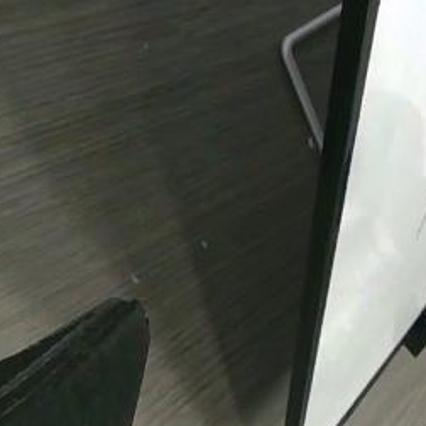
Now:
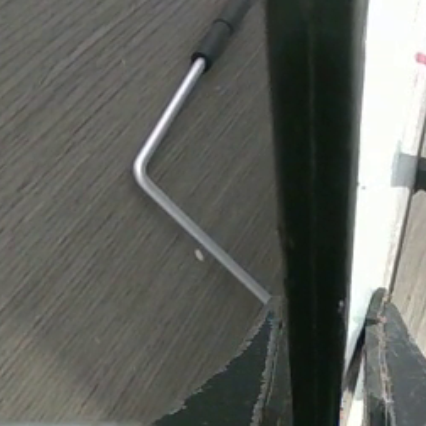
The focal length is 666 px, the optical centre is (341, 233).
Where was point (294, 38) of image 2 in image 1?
moved
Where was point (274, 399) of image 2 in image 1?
on the gripper
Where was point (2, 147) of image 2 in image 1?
out of view
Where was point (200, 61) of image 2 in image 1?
out of view
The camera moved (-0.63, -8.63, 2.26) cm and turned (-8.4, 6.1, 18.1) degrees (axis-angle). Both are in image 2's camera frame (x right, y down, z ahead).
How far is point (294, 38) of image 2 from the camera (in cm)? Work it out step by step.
In image 1: it moved, so can't triangulate
Depth by eye ≈ 5.9 cm
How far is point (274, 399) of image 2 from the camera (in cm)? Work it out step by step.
In image 1: it moves with the camera, so can't triangulate
Depth by eye ≈ 8.9 cm
